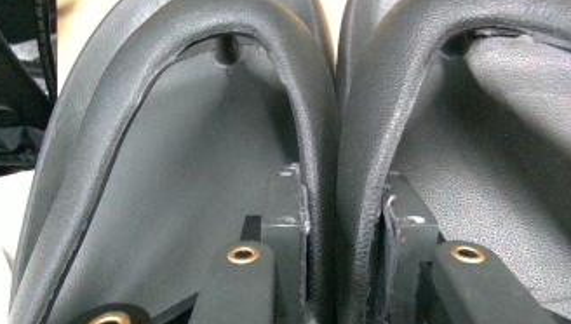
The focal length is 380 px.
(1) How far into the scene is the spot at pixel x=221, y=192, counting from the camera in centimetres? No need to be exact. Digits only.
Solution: 16
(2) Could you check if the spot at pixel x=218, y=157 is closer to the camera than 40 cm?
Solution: Yes
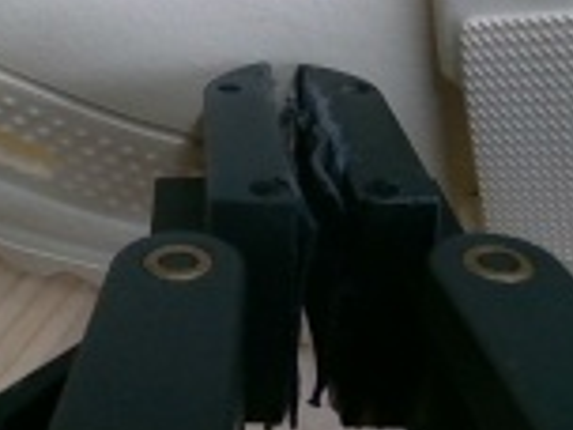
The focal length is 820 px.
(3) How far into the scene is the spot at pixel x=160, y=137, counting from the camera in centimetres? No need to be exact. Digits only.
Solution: 10
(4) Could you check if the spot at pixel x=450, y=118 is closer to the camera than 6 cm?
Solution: No
